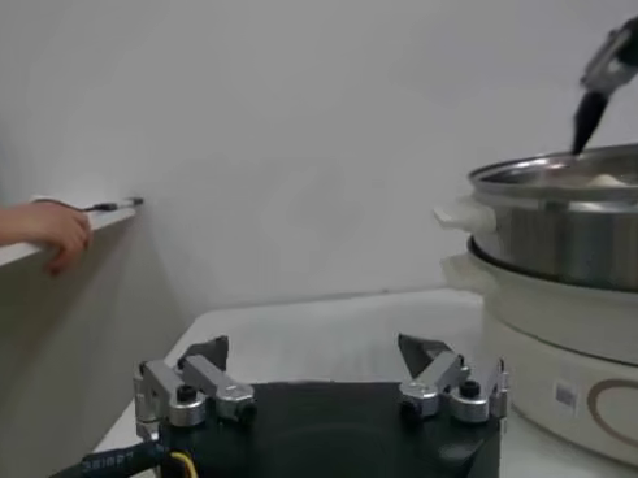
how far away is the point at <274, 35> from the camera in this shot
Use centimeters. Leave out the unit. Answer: 65.8
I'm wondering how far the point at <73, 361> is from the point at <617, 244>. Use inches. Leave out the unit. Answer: 34.9
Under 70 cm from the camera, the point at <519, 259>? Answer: yes
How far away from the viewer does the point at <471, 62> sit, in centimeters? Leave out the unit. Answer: 65.9
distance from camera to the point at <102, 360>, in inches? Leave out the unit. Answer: 31.7
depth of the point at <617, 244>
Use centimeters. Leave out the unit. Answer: 29.9
